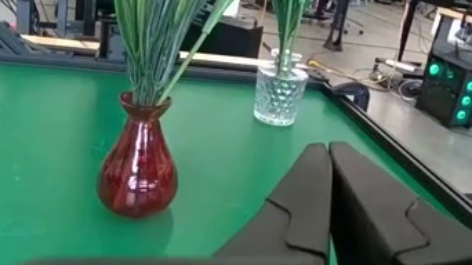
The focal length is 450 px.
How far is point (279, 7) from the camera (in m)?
0.580
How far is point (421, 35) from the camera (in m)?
5.136
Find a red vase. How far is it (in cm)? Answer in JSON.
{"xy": [137, 184], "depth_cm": 37.7}
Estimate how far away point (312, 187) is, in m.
0.078
